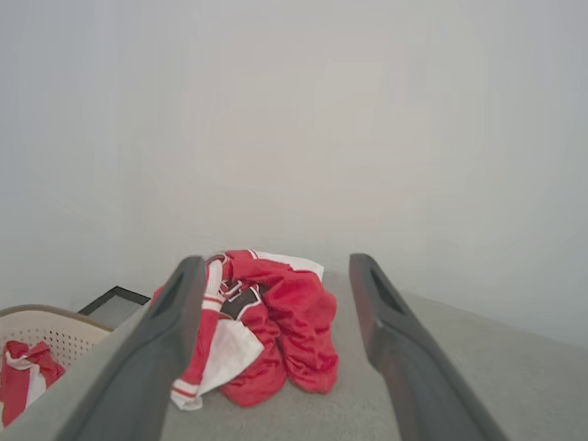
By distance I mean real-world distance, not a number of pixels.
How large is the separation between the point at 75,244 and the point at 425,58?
81.5 cm

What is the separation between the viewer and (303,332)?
1.140 feet

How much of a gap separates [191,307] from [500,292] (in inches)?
28.90

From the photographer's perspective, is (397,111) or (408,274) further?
(408,274)

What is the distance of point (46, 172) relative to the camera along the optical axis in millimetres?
707

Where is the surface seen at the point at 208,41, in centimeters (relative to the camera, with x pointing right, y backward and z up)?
(-15.8, -67.6, 33.3)

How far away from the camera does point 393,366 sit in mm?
74

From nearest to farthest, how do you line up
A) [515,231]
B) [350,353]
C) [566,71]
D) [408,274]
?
[350,353] < [566,71] < [515,231] < [408,274]

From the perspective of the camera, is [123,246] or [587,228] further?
[123,246]

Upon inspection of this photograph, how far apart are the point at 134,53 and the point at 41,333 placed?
1.945 feet

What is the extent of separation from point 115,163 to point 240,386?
0.722 m

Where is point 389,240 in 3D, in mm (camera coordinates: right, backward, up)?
(184, -705, -38)

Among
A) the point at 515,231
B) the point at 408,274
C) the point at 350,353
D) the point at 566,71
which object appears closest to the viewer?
the point at 350,353

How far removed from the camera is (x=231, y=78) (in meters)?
0.686

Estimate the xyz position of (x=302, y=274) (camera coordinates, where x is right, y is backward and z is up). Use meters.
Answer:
(0.009, -0.375, -0.055)

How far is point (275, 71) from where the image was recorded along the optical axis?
0.658 meters

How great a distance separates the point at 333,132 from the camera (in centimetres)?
66.5

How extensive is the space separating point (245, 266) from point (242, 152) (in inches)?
15.58

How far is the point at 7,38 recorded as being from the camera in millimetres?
577

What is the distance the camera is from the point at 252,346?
0.321 meters

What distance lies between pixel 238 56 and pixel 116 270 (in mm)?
644

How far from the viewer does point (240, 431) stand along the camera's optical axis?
29.8 centimetres

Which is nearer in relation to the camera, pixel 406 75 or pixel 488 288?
pixel 406 75
